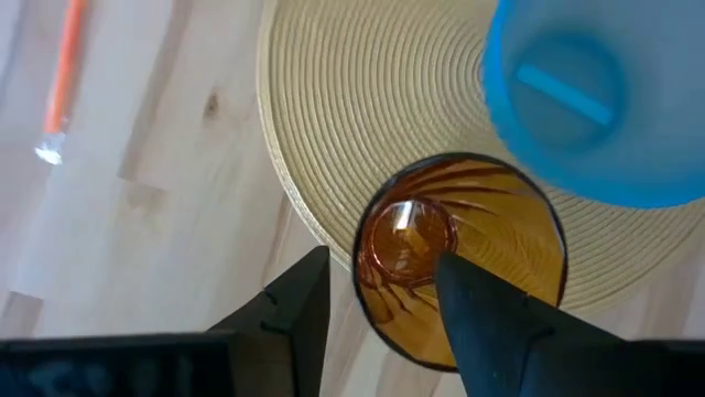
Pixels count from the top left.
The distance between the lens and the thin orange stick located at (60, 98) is 24.6 cm.
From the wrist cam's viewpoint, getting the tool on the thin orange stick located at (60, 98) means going up.
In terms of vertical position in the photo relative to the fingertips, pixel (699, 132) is further up.
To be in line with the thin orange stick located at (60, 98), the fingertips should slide 21.7 cm to the left.
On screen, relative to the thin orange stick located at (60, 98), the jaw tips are lower.
